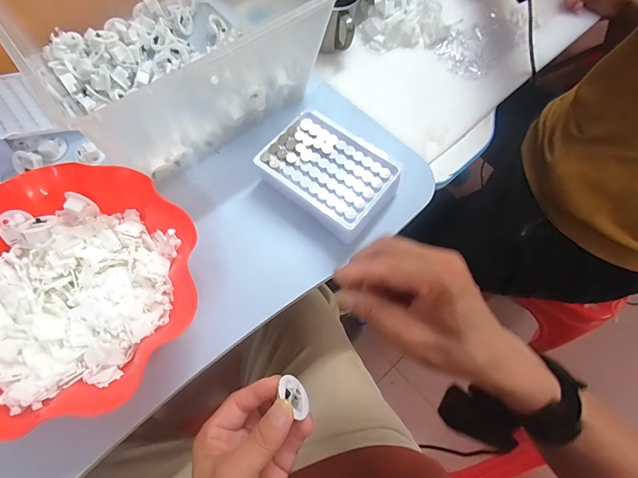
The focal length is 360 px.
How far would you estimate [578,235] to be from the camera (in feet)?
1.84

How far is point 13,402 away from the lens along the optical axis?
23.8cm

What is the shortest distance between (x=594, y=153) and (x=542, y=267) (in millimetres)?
171

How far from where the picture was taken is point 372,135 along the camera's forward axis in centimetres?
45.6

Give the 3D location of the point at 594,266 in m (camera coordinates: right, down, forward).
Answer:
(0.395, 0.040, 0.564)

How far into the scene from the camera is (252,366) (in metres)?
0.50

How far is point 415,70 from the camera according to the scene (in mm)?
586

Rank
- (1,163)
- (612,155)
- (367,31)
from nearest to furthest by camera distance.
(1,163), (612,155), (367,31)

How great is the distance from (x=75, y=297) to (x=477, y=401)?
0.35 m

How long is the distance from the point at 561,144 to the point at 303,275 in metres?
0.45

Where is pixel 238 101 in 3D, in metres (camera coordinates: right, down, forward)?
(-0.093, -0.156, 0.398)

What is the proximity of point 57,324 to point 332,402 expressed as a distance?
30.8 centimetres

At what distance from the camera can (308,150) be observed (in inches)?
15.18

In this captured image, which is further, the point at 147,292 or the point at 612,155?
the point at 612,155

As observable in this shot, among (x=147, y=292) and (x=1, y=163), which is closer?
(x=147, y=292)

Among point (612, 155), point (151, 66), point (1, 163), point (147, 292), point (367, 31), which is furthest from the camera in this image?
point (367, 31)

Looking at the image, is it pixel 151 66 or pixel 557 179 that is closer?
pixel 151 66

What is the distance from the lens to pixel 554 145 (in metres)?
0.57

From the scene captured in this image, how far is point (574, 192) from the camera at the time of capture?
21.44 inches

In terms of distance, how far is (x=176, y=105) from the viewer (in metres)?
0.40

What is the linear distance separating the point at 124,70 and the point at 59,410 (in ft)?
1.28

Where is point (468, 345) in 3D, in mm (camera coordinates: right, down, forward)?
(100, 73, 255)

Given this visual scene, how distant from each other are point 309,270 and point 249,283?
0.212ft
